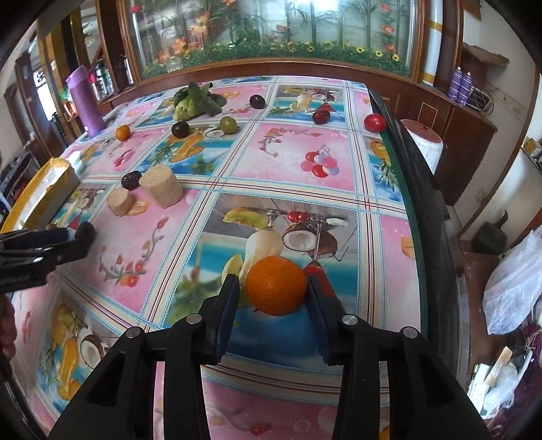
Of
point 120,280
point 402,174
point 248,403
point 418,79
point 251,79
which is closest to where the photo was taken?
point 248,403

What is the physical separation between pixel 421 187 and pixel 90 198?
40.4 cm

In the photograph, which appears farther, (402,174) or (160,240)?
(402,174)

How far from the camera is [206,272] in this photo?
0.141 meters

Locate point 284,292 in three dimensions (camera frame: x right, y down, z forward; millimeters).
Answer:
(8, 34, 102)

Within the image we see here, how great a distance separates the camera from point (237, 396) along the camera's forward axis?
9.0 centimetres

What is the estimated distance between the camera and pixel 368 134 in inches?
9.90

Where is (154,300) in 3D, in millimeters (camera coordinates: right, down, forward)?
(-83, 54, 128)

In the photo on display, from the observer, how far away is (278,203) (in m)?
0.176

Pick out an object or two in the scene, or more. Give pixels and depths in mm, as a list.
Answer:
- orange (276, 286): 103 mm

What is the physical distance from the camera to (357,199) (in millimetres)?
175

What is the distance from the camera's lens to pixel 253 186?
19.1 centimetres

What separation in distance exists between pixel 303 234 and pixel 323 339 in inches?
3.61

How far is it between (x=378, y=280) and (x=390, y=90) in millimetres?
1178

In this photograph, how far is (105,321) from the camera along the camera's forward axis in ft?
0.375

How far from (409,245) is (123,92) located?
1771mm

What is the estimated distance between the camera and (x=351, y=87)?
316mm
